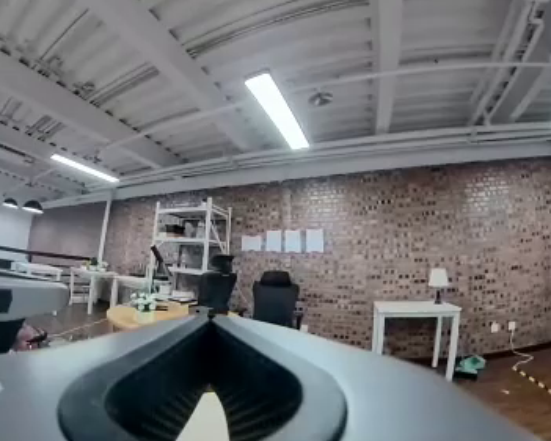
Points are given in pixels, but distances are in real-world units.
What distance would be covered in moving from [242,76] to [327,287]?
2589 mm

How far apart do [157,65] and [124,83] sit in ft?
2.803

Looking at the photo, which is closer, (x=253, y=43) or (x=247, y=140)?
(x=253, y=43)

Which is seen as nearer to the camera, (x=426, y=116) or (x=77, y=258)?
(x=426, y=116)

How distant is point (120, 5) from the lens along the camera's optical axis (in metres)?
0.958

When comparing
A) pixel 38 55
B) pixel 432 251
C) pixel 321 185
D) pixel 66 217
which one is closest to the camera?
pixel 38 55

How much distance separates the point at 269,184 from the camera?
3.426 meters

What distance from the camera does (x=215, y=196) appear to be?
365.3 cm

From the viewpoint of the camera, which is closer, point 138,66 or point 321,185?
point 138,66

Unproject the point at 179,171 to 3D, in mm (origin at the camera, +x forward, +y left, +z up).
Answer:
(3502, 1516, 783)

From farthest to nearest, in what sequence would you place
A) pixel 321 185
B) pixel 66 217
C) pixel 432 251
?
pixel 66 217
pixel 321 185
pixel 432 251

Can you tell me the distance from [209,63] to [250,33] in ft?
1.684

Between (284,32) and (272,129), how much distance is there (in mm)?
1507

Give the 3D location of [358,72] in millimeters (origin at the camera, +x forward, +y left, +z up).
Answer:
(2098, -878, 1408)

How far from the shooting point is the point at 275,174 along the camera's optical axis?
11.047ft

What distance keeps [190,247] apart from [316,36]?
3.206 metres

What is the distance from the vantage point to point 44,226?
4.206 m

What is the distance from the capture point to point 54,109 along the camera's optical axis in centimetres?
167.4

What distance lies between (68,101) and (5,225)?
4207 mm

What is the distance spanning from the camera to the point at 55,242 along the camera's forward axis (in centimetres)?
408.5

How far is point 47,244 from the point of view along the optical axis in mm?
4096

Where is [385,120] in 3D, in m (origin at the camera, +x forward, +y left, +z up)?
(2.403, -1.215, 1.038)

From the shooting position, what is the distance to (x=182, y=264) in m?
3.422
